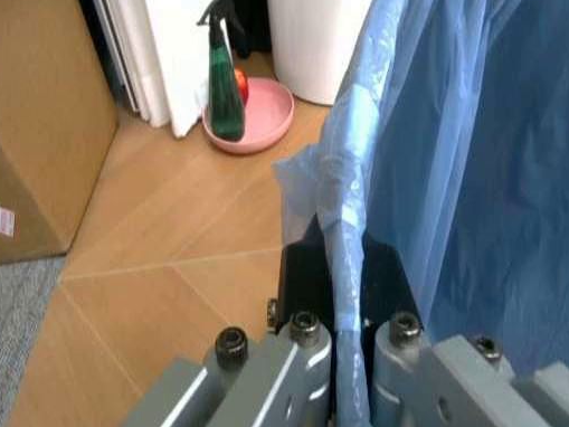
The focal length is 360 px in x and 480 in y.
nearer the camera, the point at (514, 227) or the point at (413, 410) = The point at (413, 410)
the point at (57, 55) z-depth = 0.67 m
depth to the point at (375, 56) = 0.11 m
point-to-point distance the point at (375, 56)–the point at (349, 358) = 0.07 m
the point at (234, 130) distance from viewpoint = 0.79 m
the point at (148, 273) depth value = 0.63 m
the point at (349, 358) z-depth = 0.09 m
